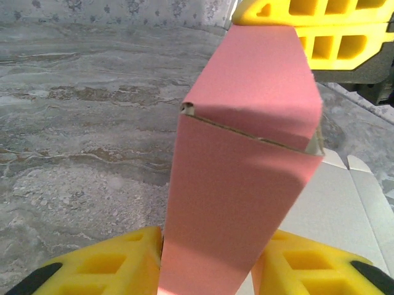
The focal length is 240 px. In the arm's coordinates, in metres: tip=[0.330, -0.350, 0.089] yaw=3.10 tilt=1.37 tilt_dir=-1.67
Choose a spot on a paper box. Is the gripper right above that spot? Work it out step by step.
Paper box: at (246, 184)
Spot straight below the gripper: (203, 238)
Error right in the image ≈ -0.004 m
Error up in the image ≈ -0.015 m, ignoring height (the point only appears above the landing spot because of the viewpoint)
Image right, in the arm's axes = (cos(yaw), sin(yaw)) = (cos(3.10), sin(3.10)) = (-0.999, 0.042)
Image up, in the arm's axes = (-sin(yaw), cos(yaw)) = (-0.042, -0.999)
Move = error right · image right + error up · image up = -0.004 · (-0.999, 0.042) + (-0.015) · (-0.042, -0.999) = (0.005, 0.015) m
New position = tip + move = (0.330, -0.350) + (0.005, 0.015) = (0.335, -0.335) m
Length of the move = √(0.005² + 0.015²) = 0.016 m
Lined up (within 0.02 m)? 0.016 < 0.02, so yes
